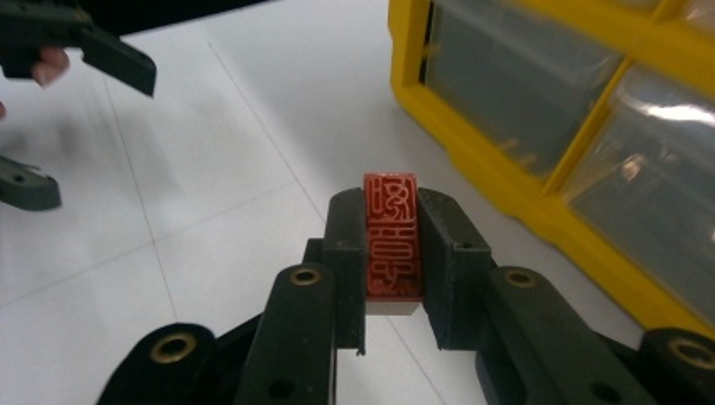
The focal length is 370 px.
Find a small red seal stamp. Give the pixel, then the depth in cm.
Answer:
[388,237], 9.4 cm

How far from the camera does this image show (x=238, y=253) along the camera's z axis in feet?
0.685

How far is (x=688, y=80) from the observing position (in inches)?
4.69

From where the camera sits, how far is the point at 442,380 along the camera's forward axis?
168 mm

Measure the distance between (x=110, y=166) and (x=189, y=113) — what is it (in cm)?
6.7

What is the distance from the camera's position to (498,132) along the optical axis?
0.718 feet

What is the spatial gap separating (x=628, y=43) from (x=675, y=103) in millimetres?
27

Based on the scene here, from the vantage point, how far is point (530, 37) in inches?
6.29

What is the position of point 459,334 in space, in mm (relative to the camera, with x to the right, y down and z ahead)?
(21, 28, 76)

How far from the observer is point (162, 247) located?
0.694ft

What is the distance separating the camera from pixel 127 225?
22.0 cm

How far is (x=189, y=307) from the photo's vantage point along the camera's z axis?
7.48 inches

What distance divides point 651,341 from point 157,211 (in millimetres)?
240

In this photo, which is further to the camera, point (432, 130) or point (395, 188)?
point (432, 130)

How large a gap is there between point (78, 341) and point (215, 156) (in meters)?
0.132

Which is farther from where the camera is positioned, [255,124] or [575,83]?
[255,124]

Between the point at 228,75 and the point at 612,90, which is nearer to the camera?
the point at 612,90

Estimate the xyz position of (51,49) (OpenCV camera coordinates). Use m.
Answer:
(-0.167, -0.083, 0.200)
